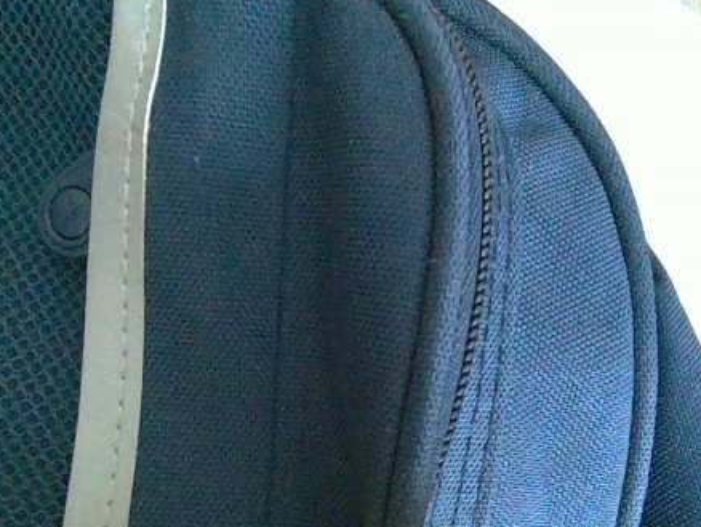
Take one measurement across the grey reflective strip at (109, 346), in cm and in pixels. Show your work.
Physical size ~ 1.0 cm
Edges: (84, 344), (142, 350)
Apparent size = sqrt((142 - 84)**2 + (350 - 344)**2) = 58 px
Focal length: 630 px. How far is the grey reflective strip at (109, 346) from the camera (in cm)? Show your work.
Distance = focal length * physical size / apparent size = 630 * 1.0 / 58 = 10.9 cm
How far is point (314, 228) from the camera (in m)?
0.106
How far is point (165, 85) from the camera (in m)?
0.113
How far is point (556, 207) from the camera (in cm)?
10.9
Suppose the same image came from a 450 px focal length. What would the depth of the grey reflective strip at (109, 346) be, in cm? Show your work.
Distance = focal length * physical size / apparent size = 450 * 1.0 / 58 = 7.8 cm
